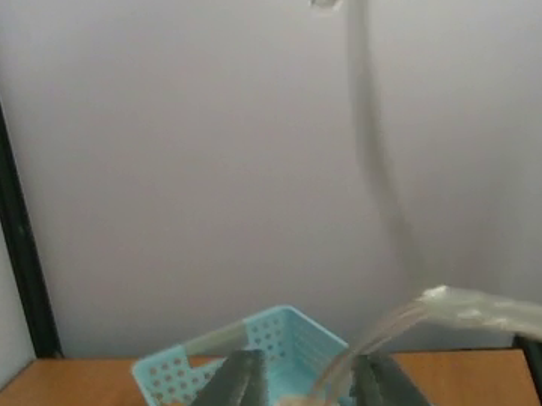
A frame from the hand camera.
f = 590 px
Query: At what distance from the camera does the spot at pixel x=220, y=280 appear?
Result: approximately 885 mm
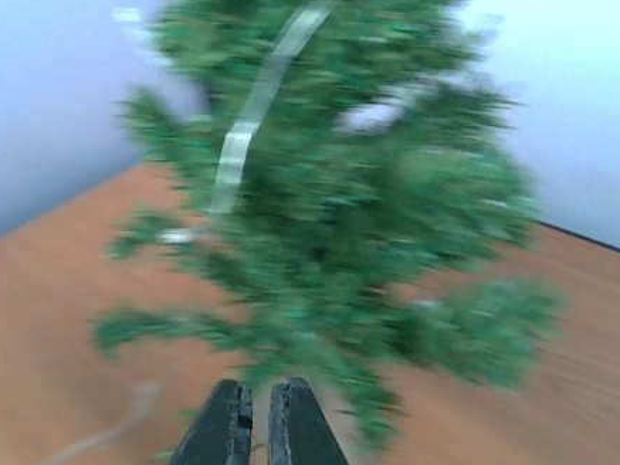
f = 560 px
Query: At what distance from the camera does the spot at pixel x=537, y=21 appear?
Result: approximately 558 mm
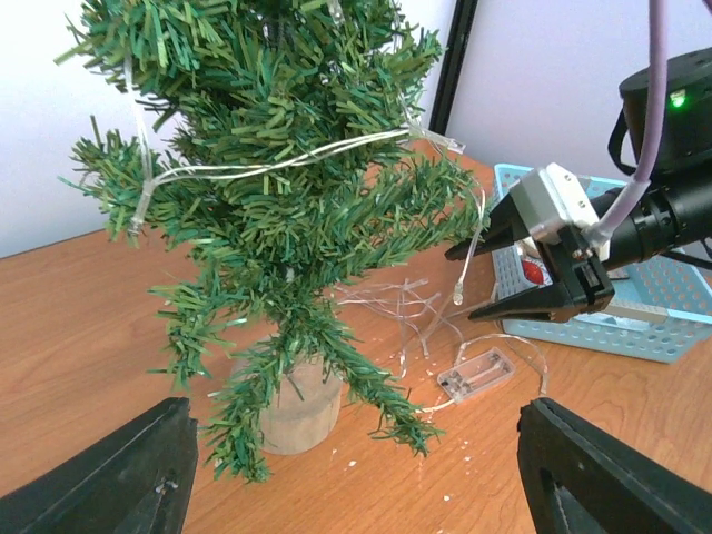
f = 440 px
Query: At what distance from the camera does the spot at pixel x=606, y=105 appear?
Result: approximately 714 mm
